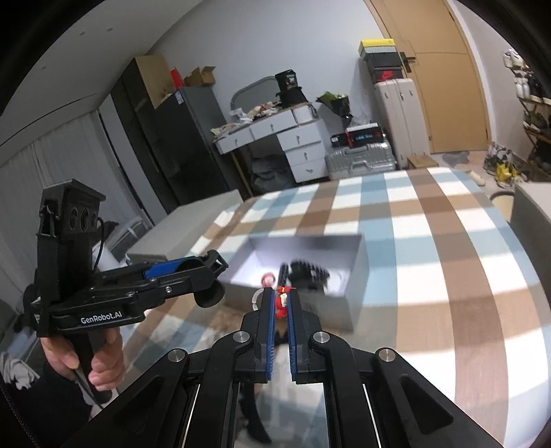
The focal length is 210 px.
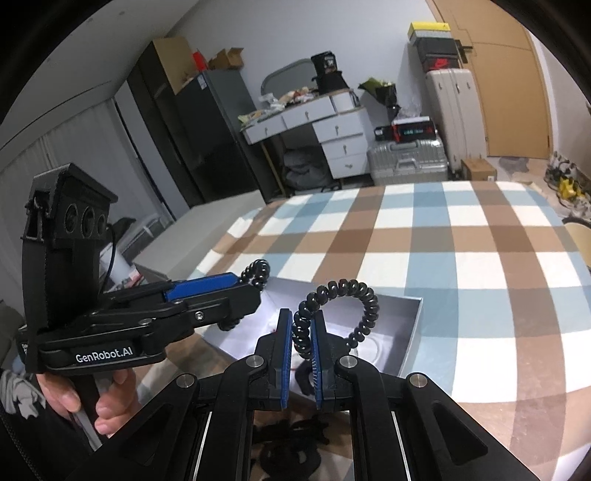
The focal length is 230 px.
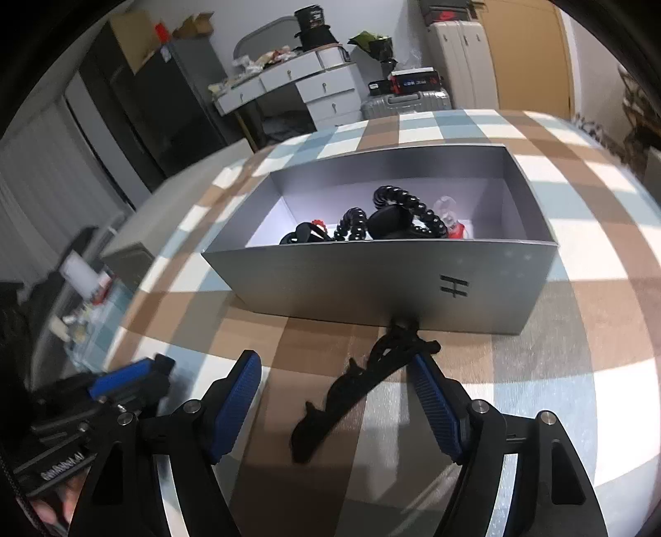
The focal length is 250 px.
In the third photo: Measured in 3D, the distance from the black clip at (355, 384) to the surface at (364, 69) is 78.6 inches.
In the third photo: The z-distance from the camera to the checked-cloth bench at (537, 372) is 3.7 inches.
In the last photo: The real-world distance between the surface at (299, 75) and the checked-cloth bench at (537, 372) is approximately 66.5 inches.
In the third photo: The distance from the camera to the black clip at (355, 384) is 4.9 inches.
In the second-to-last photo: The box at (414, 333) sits 5.2 inches from the camera.
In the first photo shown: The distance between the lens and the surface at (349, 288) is 7.2 inches.
